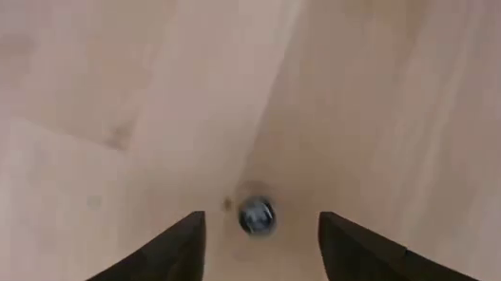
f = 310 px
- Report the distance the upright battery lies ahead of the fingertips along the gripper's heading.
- 1 cm
